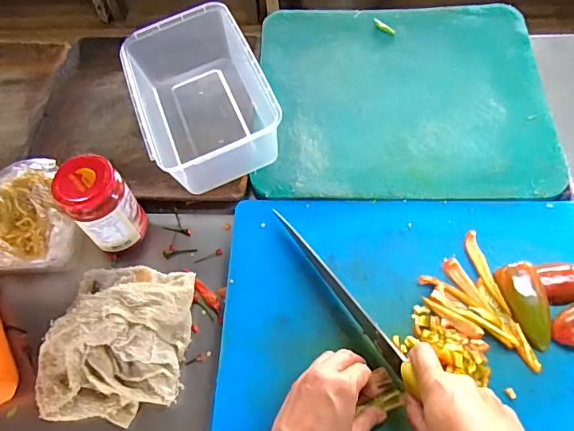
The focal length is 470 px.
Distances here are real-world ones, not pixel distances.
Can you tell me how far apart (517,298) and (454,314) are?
67 mm

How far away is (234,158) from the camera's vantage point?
605mm

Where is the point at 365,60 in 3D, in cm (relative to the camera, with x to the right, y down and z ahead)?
(11.5, -22.6, 68.5)

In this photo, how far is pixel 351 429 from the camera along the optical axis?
400mm

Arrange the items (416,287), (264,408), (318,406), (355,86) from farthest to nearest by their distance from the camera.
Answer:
(355,86)
(416,287)
(264,408)
(318,406)

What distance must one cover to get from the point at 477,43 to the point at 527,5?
5.323 ft

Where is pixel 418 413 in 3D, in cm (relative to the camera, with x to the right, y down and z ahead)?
(11.3, 17.0, 40.4)

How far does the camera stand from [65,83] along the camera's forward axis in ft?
2.32

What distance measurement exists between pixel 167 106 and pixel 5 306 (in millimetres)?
337

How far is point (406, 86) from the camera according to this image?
65.9 cm

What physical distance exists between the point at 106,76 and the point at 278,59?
26.6 centimetres

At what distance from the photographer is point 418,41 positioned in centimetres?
69.4

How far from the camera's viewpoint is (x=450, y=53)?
68.0 centimetres

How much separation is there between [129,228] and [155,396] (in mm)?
186

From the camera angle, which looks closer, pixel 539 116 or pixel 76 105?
pixel 539 116

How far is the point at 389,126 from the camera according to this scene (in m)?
0.63

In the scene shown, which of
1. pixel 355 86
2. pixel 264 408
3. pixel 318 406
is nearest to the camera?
pixel 318 406

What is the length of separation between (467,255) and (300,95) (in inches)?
12.26

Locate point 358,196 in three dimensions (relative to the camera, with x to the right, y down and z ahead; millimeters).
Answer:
(88, -23, 579)

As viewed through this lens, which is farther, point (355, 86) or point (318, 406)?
point (355, 86)

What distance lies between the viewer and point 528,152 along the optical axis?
0.59 m

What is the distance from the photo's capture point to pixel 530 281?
19.54 inches

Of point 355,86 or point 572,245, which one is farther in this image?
point 355,86
